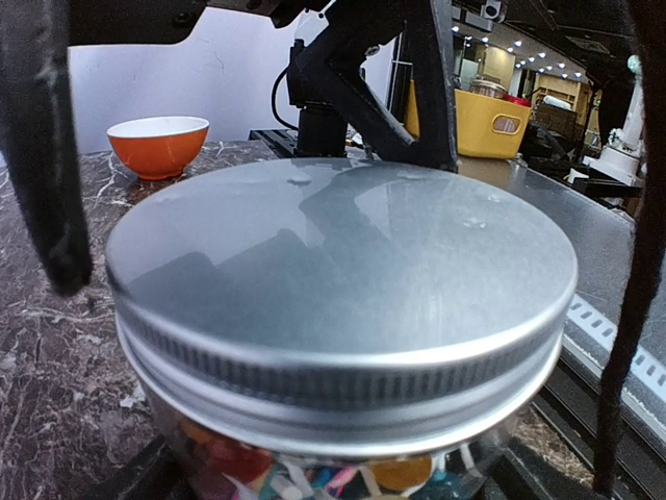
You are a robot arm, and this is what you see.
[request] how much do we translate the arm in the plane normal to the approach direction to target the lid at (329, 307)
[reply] Left: 0.002 m, then up: 0.065 m
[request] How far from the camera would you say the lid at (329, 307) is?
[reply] Approx. 0.040 m
